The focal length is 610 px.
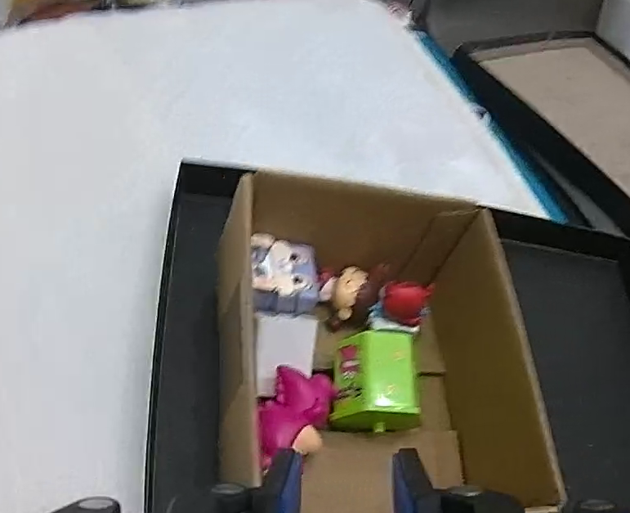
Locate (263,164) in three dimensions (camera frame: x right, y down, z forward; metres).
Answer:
(-0.042, -0.075, 0.492)

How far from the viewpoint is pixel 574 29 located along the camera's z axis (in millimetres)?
928

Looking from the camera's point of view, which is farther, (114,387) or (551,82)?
(551,82)

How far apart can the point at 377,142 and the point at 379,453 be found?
0.289m

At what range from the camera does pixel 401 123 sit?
0.565 meters

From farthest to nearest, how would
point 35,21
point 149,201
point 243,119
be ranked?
point 35,21
point 243,119
point 149,201

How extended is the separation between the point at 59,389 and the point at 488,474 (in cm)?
26.1

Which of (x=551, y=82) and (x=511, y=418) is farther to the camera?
(x=551, y=82)

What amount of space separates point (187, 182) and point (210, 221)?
1.35 inches

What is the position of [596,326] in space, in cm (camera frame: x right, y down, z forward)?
(24.3, 5.7, 48.7)

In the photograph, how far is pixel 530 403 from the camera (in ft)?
1.022

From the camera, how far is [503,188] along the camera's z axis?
55.3 cm

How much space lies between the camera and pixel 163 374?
1.191ft

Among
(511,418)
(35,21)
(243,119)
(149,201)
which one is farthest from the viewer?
(35,21)

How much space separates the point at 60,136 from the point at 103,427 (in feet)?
0.791

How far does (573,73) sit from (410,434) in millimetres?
677

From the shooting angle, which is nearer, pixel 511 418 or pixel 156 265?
pixel 511 418

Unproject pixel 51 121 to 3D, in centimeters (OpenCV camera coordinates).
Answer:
(-21.3, -11.3, 45.7)

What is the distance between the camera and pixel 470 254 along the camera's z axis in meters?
0.387

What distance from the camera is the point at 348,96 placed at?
1.868ft

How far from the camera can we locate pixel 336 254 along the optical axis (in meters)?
0.403

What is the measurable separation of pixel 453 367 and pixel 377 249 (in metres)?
0.092

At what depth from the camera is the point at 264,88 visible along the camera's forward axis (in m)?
0.546
